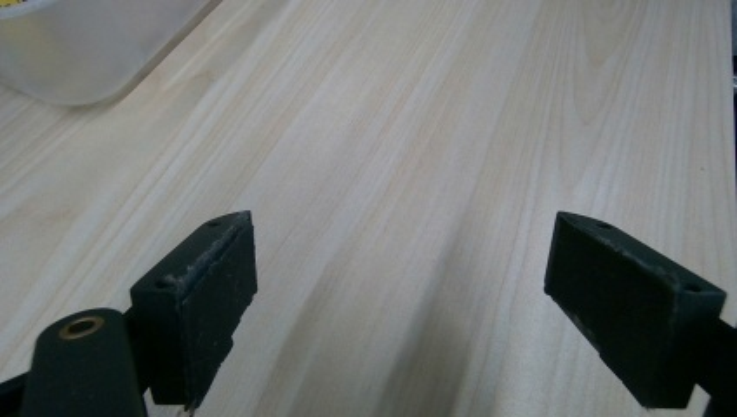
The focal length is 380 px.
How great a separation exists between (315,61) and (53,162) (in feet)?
0.384

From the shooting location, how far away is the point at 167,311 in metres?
0.060

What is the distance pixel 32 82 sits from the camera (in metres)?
0.131

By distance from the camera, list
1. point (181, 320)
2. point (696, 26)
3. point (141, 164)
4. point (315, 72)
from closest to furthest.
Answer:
1. point (181, 320)
2. point (141, 164)
3. point (315, 72)
4. point (696, 26)

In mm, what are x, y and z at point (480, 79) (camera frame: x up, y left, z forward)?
(63, -54, 183)

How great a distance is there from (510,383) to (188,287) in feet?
0.346

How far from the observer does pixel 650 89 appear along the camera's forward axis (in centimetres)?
18.7

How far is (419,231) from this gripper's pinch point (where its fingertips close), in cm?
3.2

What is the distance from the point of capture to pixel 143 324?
2.40 inches

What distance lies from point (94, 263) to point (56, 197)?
34mm

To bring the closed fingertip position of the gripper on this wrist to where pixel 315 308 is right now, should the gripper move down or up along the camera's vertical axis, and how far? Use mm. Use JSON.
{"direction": "down", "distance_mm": 27}

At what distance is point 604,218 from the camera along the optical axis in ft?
0.499

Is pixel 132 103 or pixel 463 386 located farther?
pixel 132 103

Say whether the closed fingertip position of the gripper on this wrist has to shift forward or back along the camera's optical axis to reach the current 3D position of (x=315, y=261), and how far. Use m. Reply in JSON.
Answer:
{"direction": "forward", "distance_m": 0.023}

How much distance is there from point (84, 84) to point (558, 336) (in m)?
0.199

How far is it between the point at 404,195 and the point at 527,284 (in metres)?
0.057

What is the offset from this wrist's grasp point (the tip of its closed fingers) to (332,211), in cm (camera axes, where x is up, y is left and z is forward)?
(0.7, 2.3, 3.3)

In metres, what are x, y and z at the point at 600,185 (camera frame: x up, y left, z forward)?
(0.010, -0.098, 0.159)

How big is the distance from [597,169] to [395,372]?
12.2cm

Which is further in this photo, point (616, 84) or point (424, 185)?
point (616, 84)

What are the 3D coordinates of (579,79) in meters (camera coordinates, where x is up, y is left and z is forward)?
(0.065, -0.106, 0.188)

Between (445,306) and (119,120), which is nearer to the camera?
(445,306)

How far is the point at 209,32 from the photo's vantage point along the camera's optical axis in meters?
0.186

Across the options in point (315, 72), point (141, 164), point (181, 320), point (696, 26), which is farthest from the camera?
point (696, 26)

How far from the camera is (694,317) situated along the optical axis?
0.063m

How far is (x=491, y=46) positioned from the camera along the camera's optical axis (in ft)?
0.637

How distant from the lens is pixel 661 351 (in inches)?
2.59
